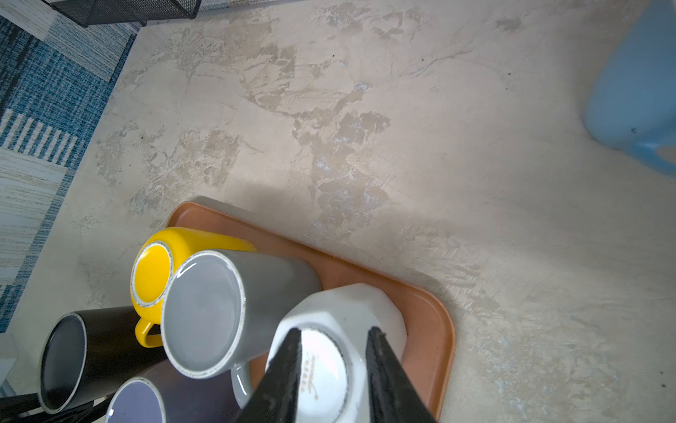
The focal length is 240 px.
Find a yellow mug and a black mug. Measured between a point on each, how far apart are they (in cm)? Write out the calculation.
Yellow mug: at (172, 244), depth ≈ 20.5 cm
Black mug: at (95, 354), depth ≈ 21.4 cm
Offset across the image ≈ 12.1 cm
Depth offset = 21.4 - 20.5 = 0.9 cm
Straight-line distance = √(offset across the image² + depth offset²) = √(12.1² + 0.9²) = 12.1 cm
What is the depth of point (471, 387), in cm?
19.1
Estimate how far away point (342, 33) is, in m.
0.33
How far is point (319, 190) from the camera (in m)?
0.28
